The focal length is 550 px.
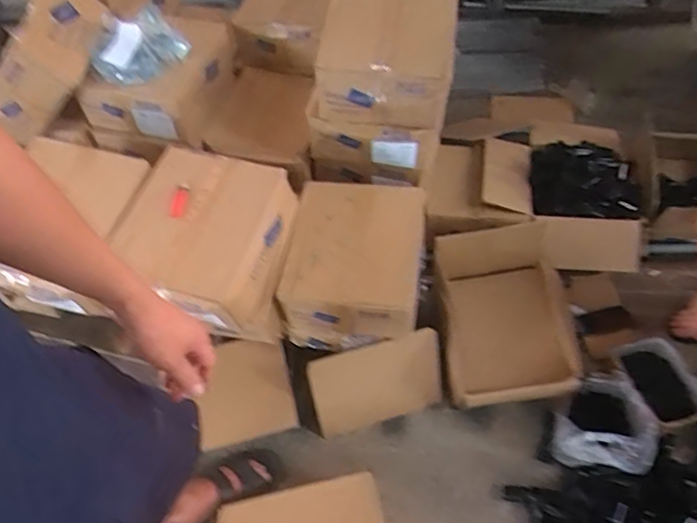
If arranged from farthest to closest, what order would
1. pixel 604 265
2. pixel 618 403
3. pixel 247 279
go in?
pixel 604 265 → pixel 618 403 → pixel 247 279

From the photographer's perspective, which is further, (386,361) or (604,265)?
(604,265)

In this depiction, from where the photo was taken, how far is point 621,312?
1.575 meters

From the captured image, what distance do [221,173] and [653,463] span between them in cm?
115.0

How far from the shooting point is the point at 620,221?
152.4 centimetres

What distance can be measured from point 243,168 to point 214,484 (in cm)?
68.7

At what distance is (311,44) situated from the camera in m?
1.517

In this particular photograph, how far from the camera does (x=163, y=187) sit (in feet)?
3.890

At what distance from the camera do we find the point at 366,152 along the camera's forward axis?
128.3 centimetres

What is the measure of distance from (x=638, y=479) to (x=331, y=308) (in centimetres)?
77.3

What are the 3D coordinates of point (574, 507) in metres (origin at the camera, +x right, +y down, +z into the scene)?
(0.499, 0.543, 1.212)

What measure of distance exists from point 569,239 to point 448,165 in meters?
0.438

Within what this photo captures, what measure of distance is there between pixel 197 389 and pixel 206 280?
1.658 feet

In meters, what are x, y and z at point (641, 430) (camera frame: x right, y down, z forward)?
(0.675, 0.390, 1.265)

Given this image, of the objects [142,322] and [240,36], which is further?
[240,36]

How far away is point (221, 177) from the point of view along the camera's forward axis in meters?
1.137

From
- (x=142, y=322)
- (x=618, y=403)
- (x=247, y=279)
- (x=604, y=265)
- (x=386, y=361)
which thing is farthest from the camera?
(x=604, y=265)

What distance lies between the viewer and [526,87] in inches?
93.36

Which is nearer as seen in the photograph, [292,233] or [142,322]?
[142,322]

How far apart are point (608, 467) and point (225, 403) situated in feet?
2.850

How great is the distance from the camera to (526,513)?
1223 mm

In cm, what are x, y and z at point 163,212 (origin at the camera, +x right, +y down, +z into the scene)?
(-39.0, -10.3, 116.7)

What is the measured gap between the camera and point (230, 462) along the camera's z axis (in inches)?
50.19
